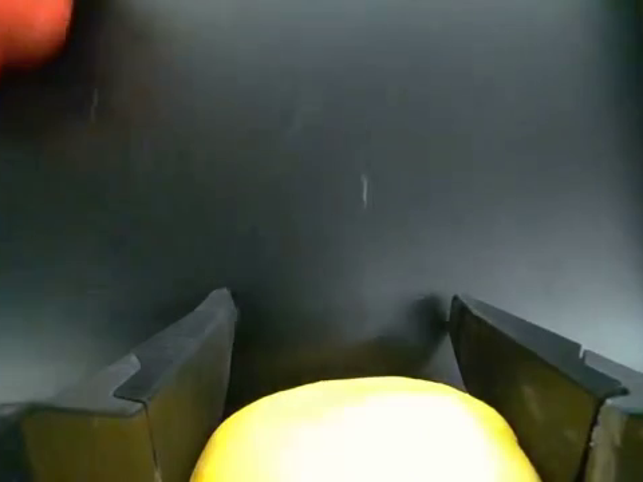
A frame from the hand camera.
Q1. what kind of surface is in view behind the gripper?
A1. It's a dark, nearly black surface with a few small light marks.

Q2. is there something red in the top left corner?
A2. Yes, part of a red object shows in the top left corner.

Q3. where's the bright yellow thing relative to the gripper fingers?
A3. between the two fingers

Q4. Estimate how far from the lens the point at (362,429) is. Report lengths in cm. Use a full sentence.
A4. In camera coordinates, the point at (362,429) has a depth of 7.0 centimetres.

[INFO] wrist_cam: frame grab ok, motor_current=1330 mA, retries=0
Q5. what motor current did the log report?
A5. 1330 mA

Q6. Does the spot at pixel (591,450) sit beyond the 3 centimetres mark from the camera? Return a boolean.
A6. True

